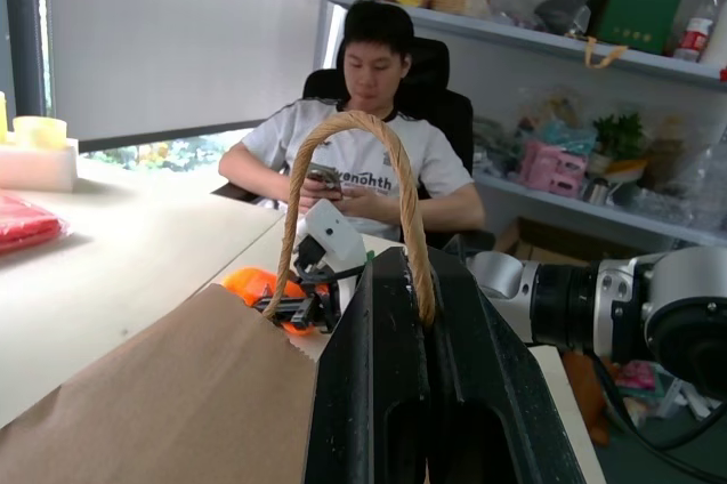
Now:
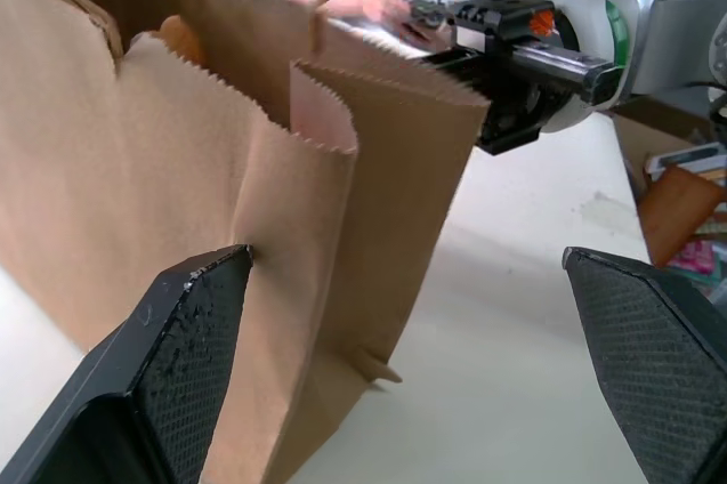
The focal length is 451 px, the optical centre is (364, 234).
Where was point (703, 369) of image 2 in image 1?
on the gripper
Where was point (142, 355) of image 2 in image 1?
on the gripper
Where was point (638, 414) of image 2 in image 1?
on the gripper
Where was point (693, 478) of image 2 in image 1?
on the gripper
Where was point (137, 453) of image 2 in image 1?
on the gripper
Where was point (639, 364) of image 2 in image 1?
on the gripper
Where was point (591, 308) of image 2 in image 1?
on the gripper
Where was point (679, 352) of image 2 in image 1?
on the gripper
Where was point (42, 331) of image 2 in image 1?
out of view
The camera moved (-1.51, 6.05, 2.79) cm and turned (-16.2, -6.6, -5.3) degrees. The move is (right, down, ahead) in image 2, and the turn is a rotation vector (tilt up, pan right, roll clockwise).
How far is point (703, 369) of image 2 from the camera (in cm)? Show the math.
Same point in image 1: it moves with the camera, so can't triangulate
Estimated depth ≈ 6.1 cm
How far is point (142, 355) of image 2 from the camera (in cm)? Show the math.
Same point in image 1: it moves with the camera, so can't triangulate
Estimated depth ≈ 5.9 cm
